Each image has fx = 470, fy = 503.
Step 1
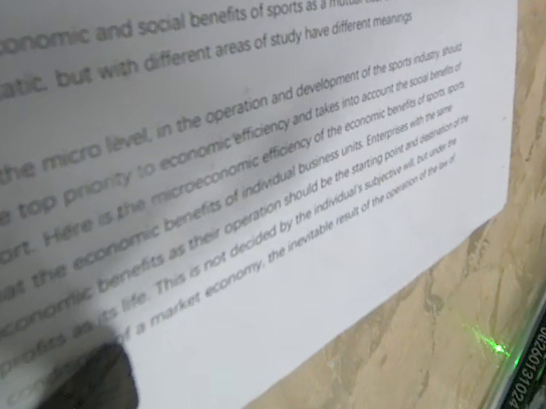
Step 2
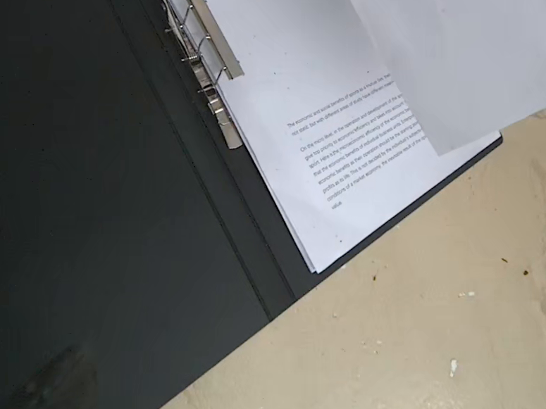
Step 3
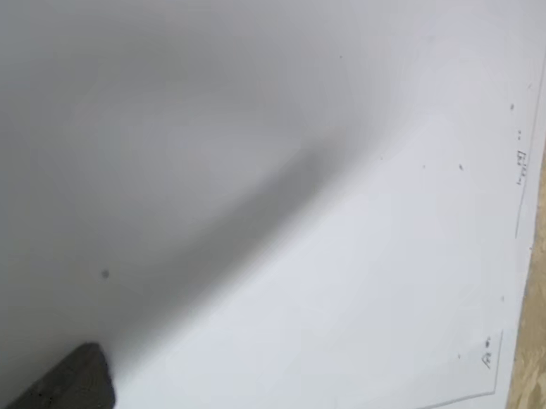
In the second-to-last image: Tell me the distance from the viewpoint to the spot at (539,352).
36.9 cm
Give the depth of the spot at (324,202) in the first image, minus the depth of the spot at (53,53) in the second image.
-18.3 cm
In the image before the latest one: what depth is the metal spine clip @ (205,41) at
33.3 cm
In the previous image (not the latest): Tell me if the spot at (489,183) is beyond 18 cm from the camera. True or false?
true
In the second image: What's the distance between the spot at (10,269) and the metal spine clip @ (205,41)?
17.0 cm
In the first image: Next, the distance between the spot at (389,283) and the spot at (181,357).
7.1 cm
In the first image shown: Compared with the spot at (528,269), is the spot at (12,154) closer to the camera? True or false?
true
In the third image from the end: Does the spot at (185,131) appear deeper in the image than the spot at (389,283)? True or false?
false
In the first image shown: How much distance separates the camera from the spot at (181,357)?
11.7 cm
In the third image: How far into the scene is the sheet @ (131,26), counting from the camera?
9.7 cm
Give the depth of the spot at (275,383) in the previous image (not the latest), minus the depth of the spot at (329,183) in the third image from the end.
18.9 cm
